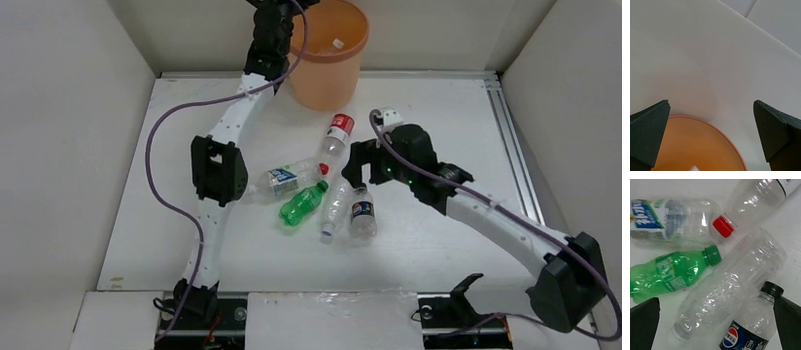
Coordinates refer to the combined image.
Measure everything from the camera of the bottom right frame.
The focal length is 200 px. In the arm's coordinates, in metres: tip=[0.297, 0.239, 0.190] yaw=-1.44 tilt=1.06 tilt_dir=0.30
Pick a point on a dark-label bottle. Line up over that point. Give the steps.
Dark-label bottle: pixel (747, 346)
Going straight down, the gripper lands at: (747, 303)
Offset right in the picture ≈ 0.002 m
Offset up in the picture ≈ -0.053 m
Picture right, in the arm's axes = (cos(yaw), sin(yaw)) = (cos(-1.44), sin(-1.44)) = (0.130, -0.991)
Picture up, in the arm's axes = (-sin(yaw), cos(yaw)) = (0.991, 0.130)
Move = offset right × picture right + offset up × picture up = 0.002 × (0.130, -0.991) + (-0.053) × (0.991, 0.130) = (-0.052, -0.009) m
New position = tip + move = (0.297, 0.239) + (-0.052, -0.009) = (0.245, 0.230) m
Distance to move = √((-0.052)² + (-0.009)²) = 0.053 m
Lined up already (within 0.02 m)? 0.053 ≥ 0.02, so no
